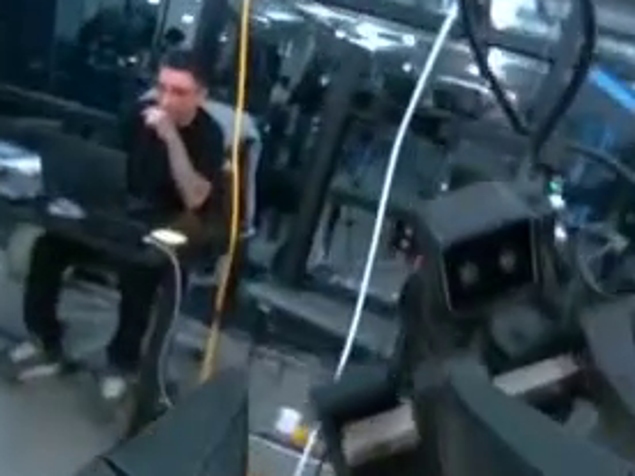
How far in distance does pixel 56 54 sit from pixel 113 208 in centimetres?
146.4

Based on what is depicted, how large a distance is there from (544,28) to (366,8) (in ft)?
2.349

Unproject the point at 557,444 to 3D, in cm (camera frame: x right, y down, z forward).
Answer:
(2.6, 2.2, 8.1)

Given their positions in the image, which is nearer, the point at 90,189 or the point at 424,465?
the point at 424,465

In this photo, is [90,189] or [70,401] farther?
[70,401]

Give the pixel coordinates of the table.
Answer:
[109,233]

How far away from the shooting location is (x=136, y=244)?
2067 millimetres

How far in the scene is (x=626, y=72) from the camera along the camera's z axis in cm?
325.3

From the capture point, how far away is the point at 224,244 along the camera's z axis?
2.640m

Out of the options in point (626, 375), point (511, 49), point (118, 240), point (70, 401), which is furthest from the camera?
point (511, 49)

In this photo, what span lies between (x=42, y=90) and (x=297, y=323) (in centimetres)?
260.2

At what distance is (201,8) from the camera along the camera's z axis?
3.201 meters

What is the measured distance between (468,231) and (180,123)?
7.732 feet

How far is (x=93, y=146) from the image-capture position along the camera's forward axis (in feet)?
7.486

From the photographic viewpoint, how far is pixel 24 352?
2.746 metres

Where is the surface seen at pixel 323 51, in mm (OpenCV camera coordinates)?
(17, -778, 3169)

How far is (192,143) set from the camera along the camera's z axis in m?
2.628

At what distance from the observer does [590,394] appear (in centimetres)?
31.8
